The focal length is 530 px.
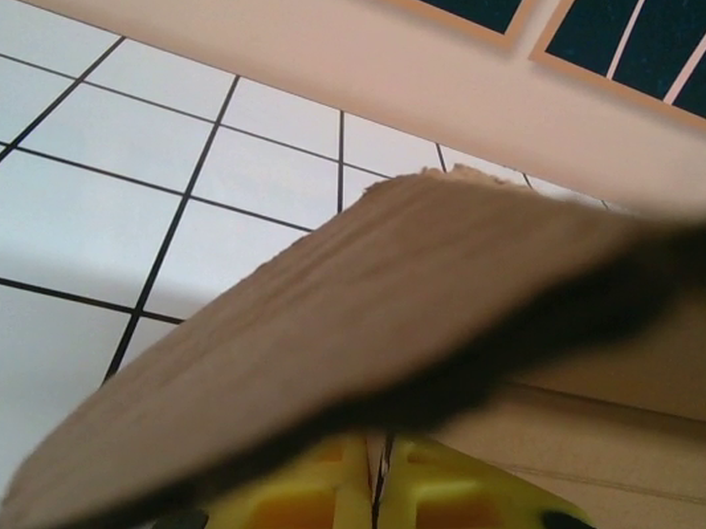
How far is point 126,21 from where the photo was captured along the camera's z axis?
454 millimetres

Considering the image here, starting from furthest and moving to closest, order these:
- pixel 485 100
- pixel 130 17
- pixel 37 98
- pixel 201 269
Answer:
1. pixel 485 100
2. pixel 130 17
3. pixel 37 98
4. pixel 201 269

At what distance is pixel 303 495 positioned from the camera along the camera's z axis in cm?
7.2

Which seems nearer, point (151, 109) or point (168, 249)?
point (168, 249)

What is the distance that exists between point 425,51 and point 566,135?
0.174m

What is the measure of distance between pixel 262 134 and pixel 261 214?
10.4 cm

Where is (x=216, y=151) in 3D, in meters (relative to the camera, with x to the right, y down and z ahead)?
(-0.096, -0.079, 0.371)

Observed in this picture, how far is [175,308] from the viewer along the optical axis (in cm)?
25.8

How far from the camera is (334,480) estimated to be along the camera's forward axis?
72mm

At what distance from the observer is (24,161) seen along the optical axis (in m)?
0.297

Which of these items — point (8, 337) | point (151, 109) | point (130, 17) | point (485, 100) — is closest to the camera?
point (8, 337)

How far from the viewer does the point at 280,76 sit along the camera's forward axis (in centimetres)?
48.5

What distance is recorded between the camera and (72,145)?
0.322 m

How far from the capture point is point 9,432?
19.0 cm

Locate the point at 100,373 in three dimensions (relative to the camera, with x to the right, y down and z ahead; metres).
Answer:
(-0.105, 0.045, 0.219)

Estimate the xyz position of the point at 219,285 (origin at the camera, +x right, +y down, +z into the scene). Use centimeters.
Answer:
(-7.1, 1.1, 27.8)

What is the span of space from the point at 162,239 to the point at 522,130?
1.262ft

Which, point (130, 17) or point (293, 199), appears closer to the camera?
point (293, 199)

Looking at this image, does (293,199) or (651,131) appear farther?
(651,131)

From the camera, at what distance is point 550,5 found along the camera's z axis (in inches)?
17.84

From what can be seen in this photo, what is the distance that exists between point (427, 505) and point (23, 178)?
0.981 feet

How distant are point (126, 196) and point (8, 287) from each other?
0.089 metres

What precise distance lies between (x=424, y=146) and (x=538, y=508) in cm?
46.4
